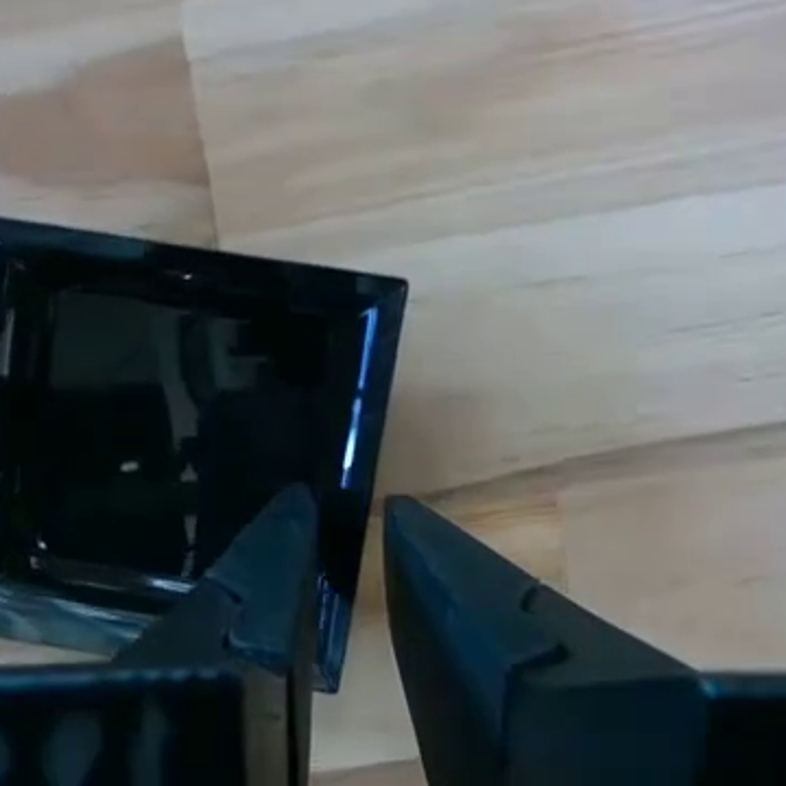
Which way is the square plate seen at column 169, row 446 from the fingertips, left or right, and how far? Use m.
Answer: left: 0.031
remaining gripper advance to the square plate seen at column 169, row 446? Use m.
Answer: 0.011
